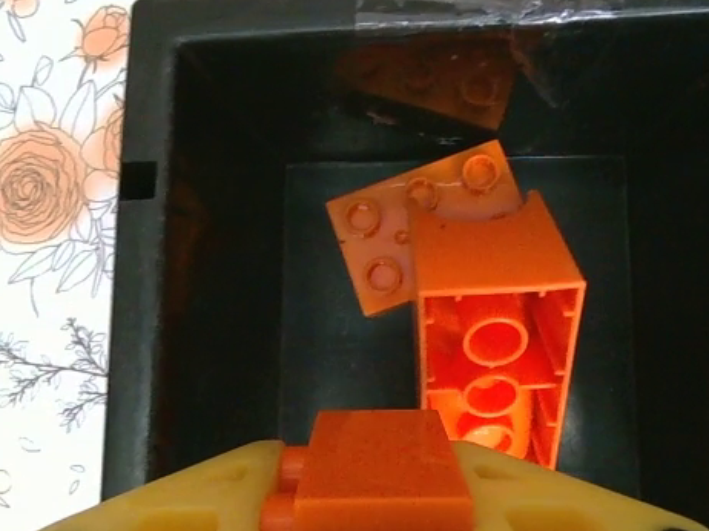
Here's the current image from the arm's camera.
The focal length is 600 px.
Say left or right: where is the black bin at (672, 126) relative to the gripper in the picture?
right
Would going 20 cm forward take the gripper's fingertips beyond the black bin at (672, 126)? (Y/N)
Y
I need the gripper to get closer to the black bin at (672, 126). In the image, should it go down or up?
up
